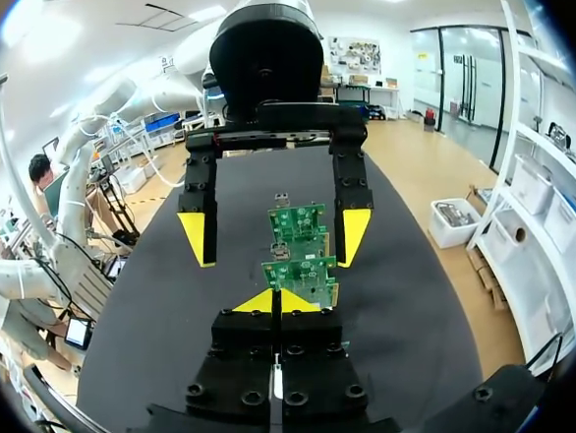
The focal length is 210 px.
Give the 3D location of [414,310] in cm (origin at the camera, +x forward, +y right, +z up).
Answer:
(24.3, 18.7, -13.9)

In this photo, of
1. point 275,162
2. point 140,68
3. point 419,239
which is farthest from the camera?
point 140,68

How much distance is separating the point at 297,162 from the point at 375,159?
6.428 ft

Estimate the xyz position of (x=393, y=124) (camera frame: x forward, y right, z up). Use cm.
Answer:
(334.9, 203.4, 176.7)

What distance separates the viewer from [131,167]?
8.804 feet

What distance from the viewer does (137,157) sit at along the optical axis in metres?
3.483

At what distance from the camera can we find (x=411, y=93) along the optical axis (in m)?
3.431

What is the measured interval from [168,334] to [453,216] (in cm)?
164.8

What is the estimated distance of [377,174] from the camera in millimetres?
545

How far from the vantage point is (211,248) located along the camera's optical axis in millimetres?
140

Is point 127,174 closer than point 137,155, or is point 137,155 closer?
point 127,174

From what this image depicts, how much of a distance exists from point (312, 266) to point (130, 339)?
35.6 centimetres

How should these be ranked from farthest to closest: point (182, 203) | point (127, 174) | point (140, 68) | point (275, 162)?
point (140, 68) → point (127, 174) → point (275, 162) → point (182, 203)

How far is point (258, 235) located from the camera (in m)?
0.421

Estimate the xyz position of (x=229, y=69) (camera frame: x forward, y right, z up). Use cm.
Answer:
(9.8, -3.5, 8.8)

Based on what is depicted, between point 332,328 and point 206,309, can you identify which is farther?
point 206,309

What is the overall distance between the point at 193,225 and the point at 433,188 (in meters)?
2.210

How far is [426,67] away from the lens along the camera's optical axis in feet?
9.023

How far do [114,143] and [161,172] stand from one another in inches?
39.09

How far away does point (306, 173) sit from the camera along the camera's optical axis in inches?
23.45

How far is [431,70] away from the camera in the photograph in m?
2.663

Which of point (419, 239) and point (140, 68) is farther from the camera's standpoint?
point (140, 68)

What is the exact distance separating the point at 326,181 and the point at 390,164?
1972mm
